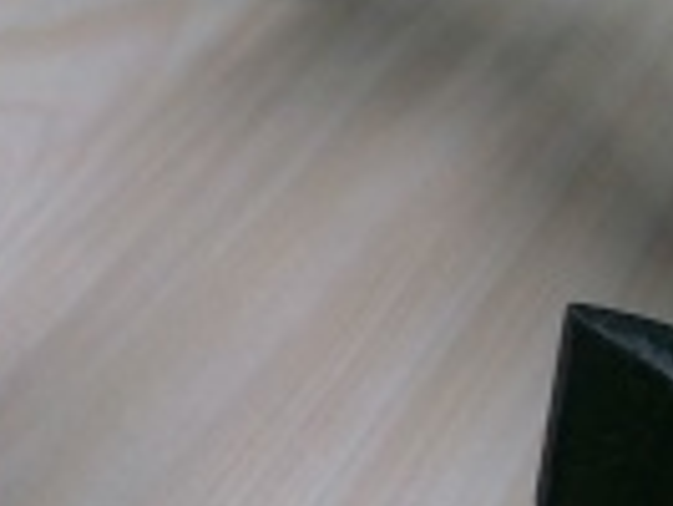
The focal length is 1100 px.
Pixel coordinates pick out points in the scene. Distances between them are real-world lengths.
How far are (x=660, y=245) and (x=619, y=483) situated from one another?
24.1 cm

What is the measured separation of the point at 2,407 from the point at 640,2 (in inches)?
11.13

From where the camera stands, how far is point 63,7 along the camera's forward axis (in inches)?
9.83

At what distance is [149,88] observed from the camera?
0.251m

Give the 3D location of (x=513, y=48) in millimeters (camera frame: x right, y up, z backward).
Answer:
(49, 59, -341)

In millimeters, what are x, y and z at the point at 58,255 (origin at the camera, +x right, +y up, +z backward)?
(-55, 0, -213)

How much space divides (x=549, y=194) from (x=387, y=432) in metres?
0.102

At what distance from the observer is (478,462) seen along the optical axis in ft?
0.807

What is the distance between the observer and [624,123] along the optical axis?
350 millimetres

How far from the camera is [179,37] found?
0.265 m

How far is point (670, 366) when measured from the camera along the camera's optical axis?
0.300 ft

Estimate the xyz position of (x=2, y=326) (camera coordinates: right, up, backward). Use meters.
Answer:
(-0.062, -0.014, -0.197)

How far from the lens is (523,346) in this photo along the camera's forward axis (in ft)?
0.899

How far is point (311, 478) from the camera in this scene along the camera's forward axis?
8.61 inches

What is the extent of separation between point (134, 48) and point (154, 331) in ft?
0.246

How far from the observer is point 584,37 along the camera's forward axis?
365mm
